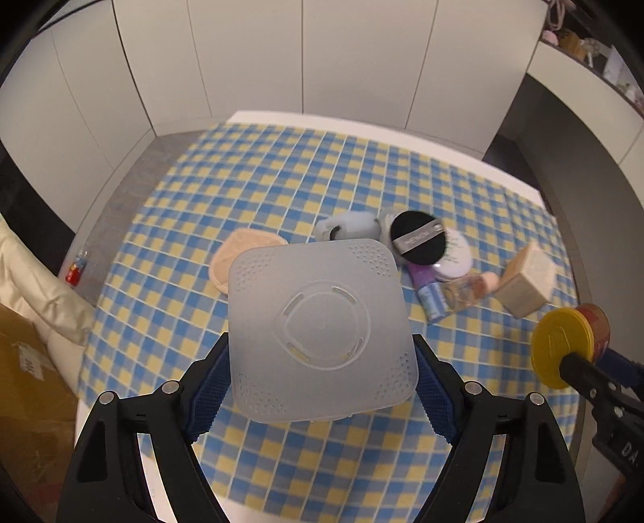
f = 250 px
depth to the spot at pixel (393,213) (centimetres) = 21.9
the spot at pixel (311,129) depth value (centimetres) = 30.4
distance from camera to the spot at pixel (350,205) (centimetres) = 24.3
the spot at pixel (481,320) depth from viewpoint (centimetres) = 19.3
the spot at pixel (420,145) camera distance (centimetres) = 30.2
